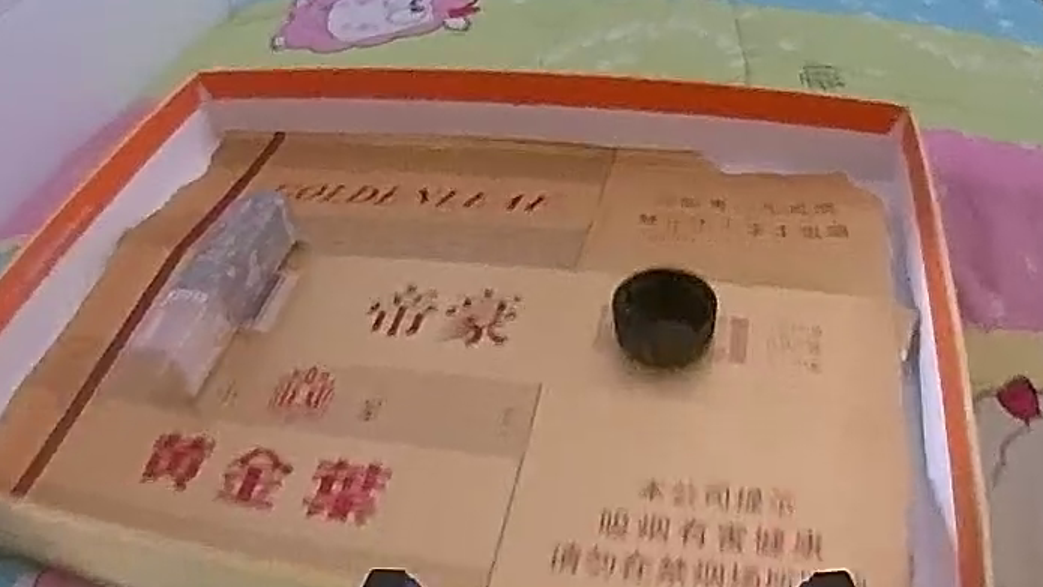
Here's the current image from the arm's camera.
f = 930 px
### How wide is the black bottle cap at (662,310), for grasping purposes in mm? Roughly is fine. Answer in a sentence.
The breadth of the black bottle cap at (662,310) is about 30 mm.

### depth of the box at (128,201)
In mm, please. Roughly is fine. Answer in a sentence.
From the lens, the box at (128,201) is about 328 mm away.

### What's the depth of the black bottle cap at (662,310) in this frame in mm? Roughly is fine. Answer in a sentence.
The camera is separated from the black bottle cap at (662,310) by 273 mm.

